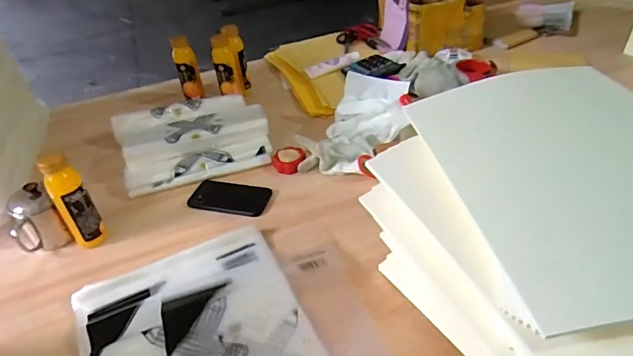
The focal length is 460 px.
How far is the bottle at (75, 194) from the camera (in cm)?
74.4
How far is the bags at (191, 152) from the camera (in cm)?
96.3
